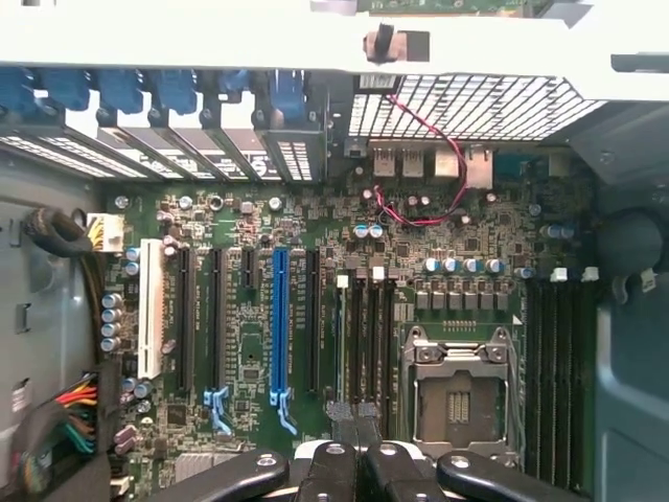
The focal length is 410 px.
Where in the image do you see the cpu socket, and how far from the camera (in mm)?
(461, 392), 266 mm

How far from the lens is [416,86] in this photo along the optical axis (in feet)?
0.477

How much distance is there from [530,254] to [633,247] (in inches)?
2.22

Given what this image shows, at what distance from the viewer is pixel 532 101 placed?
178 millimetres

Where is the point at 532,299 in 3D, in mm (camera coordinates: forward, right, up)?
(267, 130, -29)

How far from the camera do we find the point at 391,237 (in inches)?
10.63

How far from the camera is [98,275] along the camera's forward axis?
0.261 m

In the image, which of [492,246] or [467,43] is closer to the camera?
[467,43]

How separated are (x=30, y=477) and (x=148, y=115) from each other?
0.180 meters

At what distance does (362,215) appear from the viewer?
270 mm

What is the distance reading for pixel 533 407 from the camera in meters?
0.266

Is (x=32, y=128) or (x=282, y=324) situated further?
(x=282, y=324)

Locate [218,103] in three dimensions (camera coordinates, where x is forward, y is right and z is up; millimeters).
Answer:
(160, -45, 60)

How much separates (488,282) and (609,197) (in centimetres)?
9.3

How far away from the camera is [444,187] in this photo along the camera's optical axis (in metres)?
0.270

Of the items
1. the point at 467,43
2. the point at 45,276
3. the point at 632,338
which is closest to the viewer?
the point at 467,43

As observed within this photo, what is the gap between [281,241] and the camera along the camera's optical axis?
269 millimetres

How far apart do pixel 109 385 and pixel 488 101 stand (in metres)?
0.262
